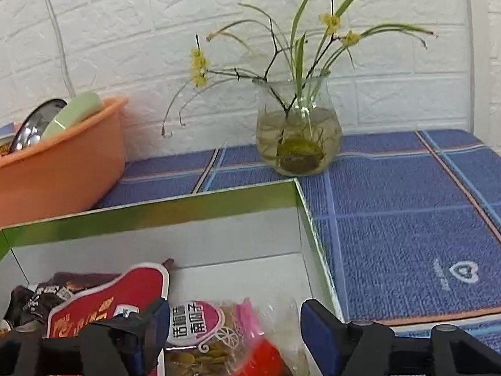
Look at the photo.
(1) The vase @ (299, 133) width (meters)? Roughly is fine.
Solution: I'd say 0.10 m.
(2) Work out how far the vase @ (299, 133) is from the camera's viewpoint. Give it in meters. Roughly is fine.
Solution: I'd say 0.45 m.
